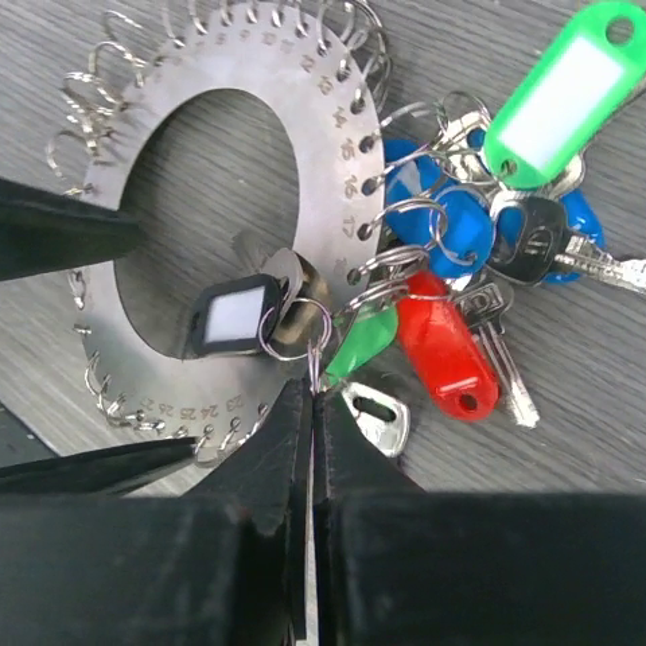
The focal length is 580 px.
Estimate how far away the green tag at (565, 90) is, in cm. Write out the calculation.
Actual size ≈ 2.1 cm
Edge pixels: (536, 66), (604, 121)
Size in pixels = √((604 - 536)² + (121 - 66)²) = 87 px
Distance = focal length · actual size / size in pixels = 580 · 2.1 / 87 = 14.0 cm
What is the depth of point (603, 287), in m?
0.152
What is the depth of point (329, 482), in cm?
8.4
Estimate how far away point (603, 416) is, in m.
0.157
